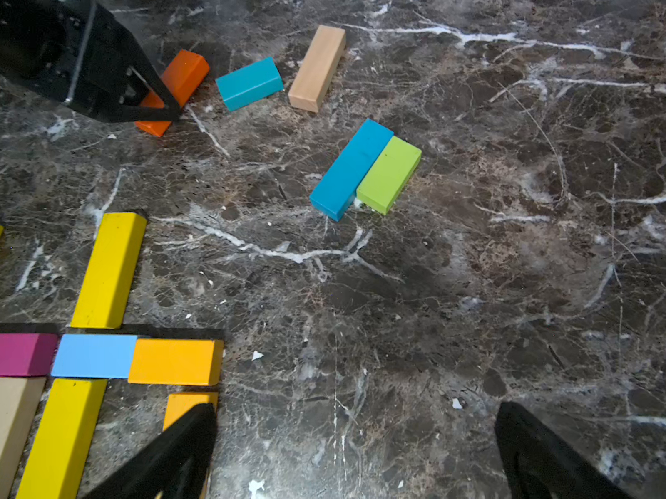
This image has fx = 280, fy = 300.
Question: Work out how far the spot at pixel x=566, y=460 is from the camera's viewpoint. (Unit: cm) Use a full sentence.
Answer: In camera coordinates, the spot at pixel x=566, y=460 has a depth of 6.3 centimeters.

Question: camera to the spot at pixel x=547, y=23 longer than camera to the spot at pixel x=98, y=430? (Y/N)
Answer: Y

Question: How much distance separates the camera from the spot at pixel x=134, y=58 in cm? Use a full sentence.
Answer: As far as I can tell, the spot at pixel x=134, y=58 is 23.3 centimeters from the camera.

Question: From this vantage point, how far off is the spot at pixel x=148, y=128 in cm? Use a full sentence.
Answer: The spot at pixel x=148, y=128 appears at a camera distance of 29.0 centimeters.

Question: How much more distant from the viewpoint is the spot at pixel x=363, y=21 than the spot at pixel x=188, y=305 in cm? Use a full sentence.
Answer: From the viewpoint, the spot at pixel x=363, y=21 is farther than the spot at pixel x=188, y=305 by approximately 8.1 centimeters.

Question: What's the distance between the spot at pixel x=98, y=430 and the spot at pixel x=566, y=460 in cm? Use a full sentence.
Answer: distance from the spot at pixel x=98, y=430 to the spot at pixel x=566, y=460 is roughly 28.4 centimeters

